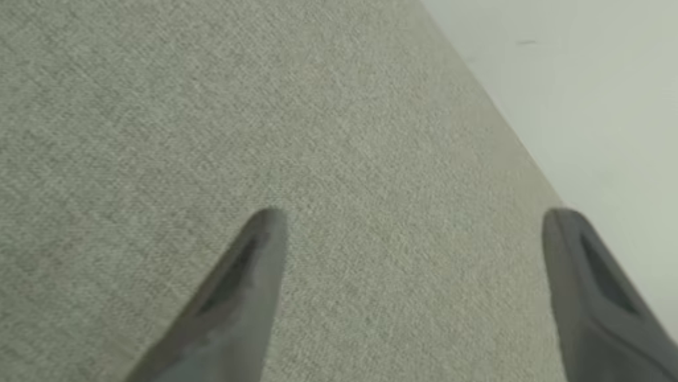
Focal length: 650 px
What's the depth to pixel <656, 168>? In cm, please. Number only.

61.7

What's the camera depth reading for pixel <424, 372>? In cm, please. Number only.

22.1

Of pixel <620, 346> and pixel <374, 317>, which is a longer way from the camera?

pixel <374, 317>

Is it the case that pixel <356, 140> lies farther from the camera than pixel <235, 164>? Write 1 for yes and 0 for no.

1

At what distance from the camera does pixel <187, 225> appear? In cm, please. Number only.

17.2

